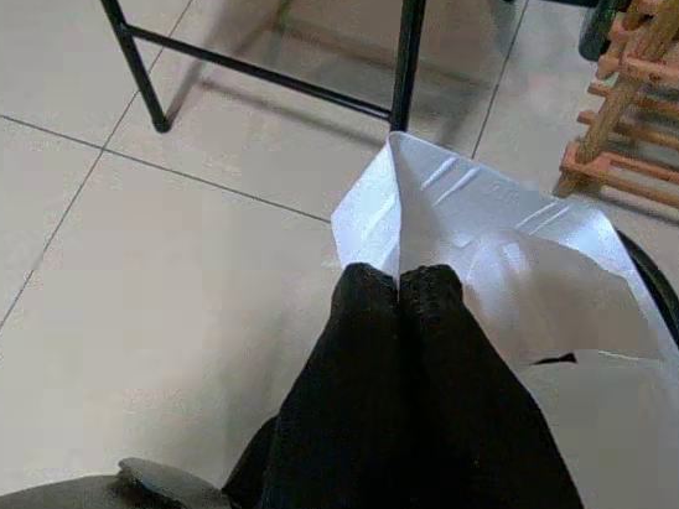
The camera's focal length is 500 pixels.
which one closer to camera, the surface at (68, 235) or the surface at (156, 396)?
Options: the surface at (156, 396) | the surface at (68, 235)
the surface at (156, 396)
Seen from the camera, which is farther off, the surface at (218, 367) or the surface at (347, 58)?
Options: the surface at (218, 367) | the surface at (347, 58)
the surface at (347, 58)
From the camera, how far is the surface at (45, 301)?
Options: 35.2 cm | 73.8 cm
73.8 cm
